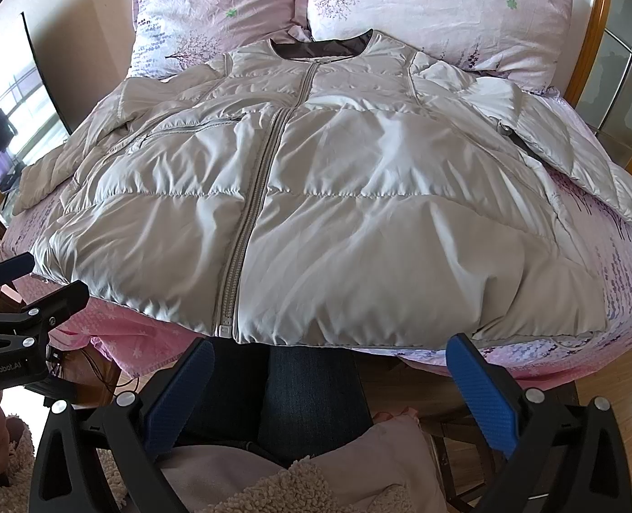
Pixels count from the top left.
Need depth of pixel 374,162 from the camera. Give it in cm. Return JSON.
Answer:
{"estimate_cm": 18.8}
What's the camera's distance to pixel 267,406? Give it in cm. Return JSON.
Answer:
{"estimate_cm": 34.1}
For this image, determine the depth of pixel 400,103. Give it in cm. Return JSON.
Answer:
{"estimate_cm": 22.5}
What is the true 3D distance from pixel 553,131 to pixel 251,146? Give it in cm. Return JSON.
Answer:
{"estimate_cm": 33.8}
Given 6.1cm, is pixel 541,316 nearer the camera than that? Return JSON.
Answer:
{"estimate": false}
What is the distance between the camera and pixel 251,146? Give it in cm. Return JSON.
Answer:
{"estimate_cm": 19.9}
